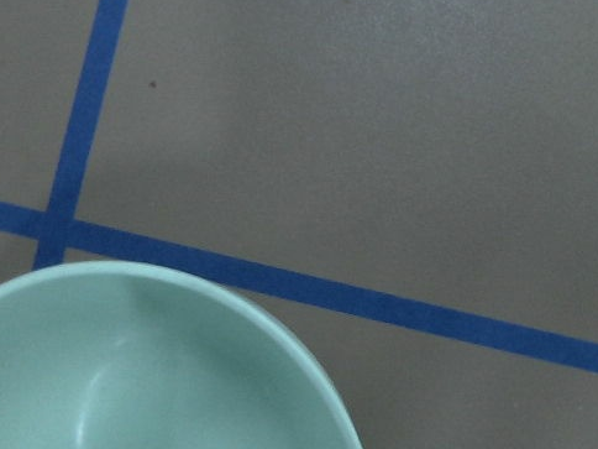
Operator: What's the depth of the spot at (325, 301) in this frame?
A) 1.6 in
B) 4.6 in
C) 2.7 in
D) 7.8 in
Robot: D
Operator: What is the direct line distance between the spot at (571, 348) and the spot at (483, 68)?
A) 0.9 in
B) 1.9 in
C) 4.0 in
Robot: C
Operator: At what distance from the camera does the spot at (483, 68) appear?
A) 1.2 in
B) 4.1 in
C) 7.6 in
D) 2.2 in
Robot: C
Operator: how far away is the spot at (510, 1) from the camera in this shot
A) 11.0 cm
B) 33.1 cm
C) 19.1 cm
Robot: C
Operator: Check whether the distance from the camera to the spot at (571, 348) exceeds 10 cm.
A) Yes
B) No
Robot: A
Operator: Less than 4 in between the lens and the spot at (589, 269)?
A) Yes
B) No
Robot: B
